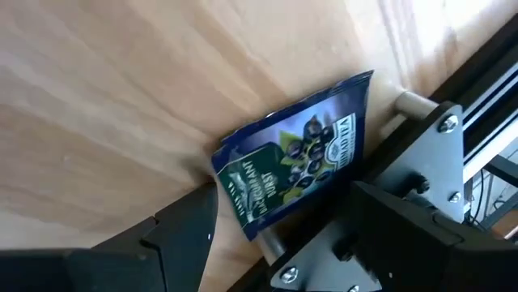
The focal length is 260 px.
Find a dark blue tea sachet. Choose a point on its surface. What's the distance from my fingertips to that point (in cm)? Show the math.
Where the fingertips would meet: pixel (288, 192), depth: about 10.9 cm
Dark blue tea sachet: pixel (295, 175), depth: about 10.4 cm
Forward = object depth - fingertip depth = 10.4 - 10.9 = -0.5 cm
Right of the fingertips: about 0.2 cm
Down from the fingertips: about -0.7 cm
Straight-line distance = sqrt(forward^2 + right^2 + down^2) = sqrt((-0.5)^2 + 0.2^2 + (-0.7)^2) = 0.9 cm
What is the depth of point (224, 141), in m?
0.09
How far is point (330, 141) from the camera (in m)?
0.10
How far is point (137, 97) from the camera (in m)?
0.07
